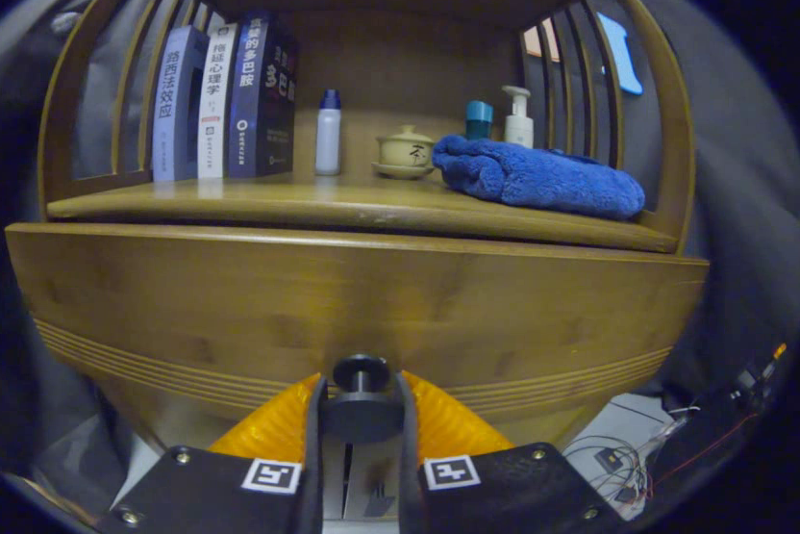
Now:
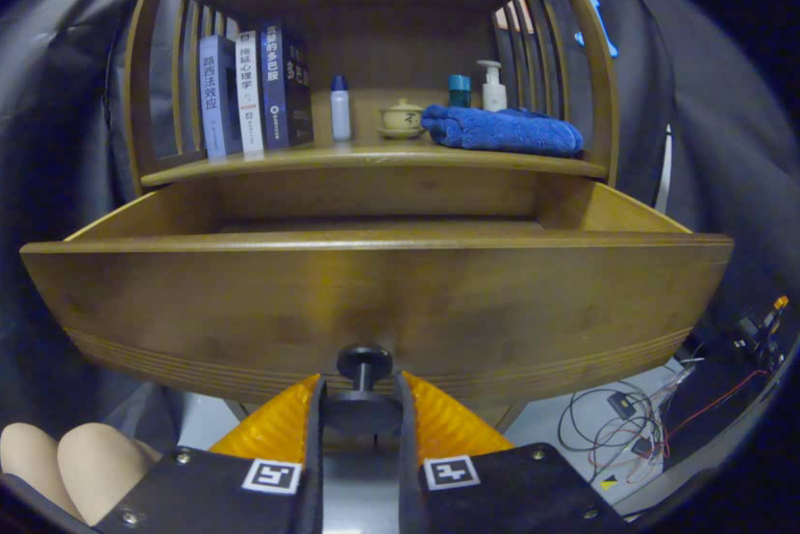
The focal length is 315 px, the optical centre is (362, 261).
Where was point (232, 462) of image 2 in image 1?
on the gripper
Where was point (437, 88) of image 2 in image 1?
[449, 116]
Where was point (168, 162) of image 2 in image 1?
[94, 184]
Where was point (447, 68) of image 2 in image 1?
[464, 94]
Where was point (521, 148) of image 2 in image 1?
[581, 207]
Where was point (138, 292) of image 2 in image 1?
moved
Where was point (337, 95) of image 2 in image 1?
[326, 114]
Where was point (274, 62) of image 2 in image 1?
[251, 62]
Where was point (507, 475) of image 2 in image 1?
on the gripper
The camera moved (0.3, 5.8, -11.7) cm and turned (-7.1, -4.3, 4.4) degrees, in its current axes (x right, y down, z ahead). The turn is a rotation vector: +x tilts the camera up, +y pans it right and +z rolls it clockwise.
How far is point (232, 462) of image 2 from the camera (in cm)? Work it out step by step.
Match in image 1: it moves with the camera, so can't triangulate
Estimated depth ≈ 6.2 cm
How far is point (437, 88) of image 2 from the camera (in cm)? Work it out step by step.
Match in image 1: (449, 116)
Lens distortion: too large to triangulate
Estimated depth ≈ 51.9 cm
